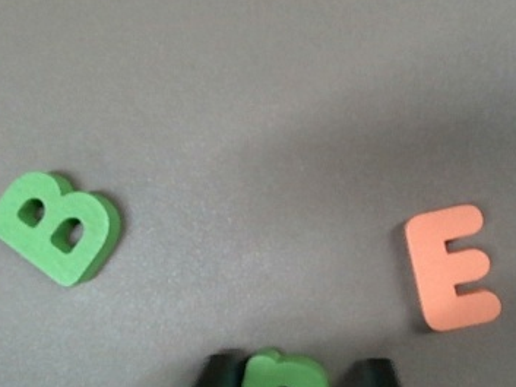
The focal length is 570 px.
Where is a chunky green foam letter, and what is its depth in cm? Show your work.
Location: (34, 218)
Opposite edges: (9, 186), (106, 258)
Apparent size = √((106 − 9)² + (258 − 186)²) = 121 px
Actual size ≈ 3.3 cm
Distance = focal length × actual size / apparent size = 570 × 3.3 / 121 = 15.5 cm
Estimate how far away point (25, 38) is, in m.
0.16
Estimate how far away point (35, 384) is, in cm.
16.0
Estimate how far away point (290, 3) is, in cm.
16.2
